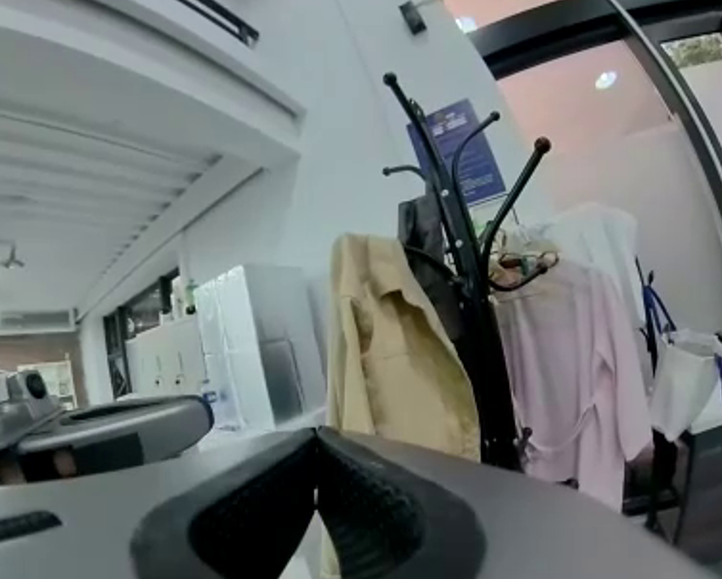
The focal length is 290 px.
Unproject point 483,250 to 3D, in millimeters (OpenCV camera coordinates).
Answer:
(198, -62, 453)

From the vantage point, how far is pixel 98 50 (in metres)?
0.554

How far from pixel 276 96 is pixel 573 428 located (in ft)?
6.350

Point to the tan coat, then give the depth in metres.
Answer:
(397, 336), 0.434 metres

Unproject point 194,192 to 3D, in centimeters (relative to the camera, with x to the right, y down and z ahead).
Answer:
(-122.3, -72.6, 185.9)

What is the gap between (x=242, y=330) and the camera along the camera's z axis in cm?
108.0

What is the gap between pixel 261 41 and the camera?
1.698 m

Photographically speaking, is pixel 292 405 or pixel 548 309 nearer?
pixel 548 309

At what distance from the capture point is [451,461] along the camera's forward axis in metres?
0.080

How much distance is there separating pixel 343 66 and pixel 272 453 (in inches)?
72.08

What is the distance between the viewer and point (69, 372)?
279.8cm

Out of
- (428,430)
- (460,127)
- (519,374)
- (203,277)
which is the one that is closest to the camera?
(428,430)

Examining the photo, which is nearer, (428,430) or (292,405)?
(428,430)

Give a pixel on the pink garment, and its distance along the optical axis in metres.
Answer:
(573, 349), 0.782 metres

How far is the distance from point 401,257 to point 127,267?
3192mm

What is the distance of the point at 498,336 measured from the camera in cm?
45.5

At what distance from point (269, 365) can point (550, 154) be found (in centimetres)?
158.3

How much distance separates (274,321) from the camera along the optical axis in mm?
1147

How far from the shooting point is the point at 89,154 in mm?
1172
